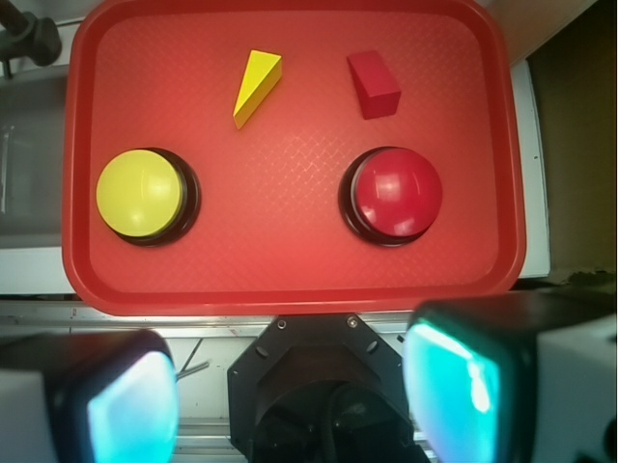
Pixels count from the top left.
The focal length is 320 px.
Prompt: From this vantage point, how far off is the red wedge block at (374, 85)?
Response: 26.8 cm.

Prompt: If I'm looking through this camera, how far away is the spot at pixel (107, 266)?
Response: 27.4 cm.

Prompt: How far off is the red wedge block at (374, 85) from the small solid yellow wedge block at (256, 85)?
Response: 10.0 cm.

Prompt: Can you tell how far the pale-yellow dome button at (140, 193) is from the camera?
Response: 24.7 cm.

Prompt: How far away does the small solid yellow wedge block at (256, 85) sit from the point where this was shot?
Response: 25.7 cm.

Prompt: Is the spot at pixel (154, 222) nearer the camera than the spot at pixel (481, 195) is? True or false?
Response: True.

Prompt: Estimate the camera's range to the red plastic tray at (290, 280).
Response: 27.8 cm.

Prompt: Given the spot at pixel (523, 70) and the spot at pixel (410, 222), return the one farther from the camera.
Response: The spot at pixel (523, 70).

